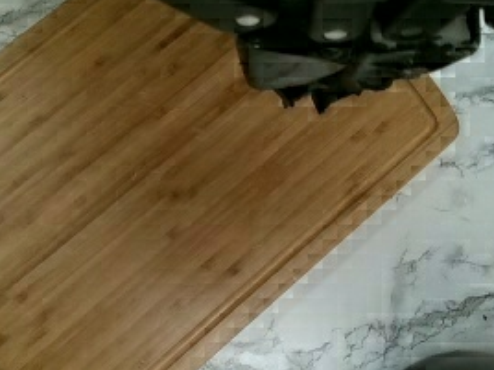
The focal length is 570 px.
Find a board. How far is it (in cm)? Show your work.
Pixel: (111, 229)
Endpoints: (21, 35), (265, 307)
Apparent size = √((265 − 21)² + (307 − 35)²) = 365 px
Actual size ≈ 29.4 cm
Distance = focal length × actual size ÷ apparent size = 570 × 29.4 ÷ 365 = 45.9 cm
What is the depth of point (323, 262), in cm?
43.8
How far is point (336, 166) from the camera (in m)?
0.438
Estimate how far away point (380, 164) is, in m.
0.438
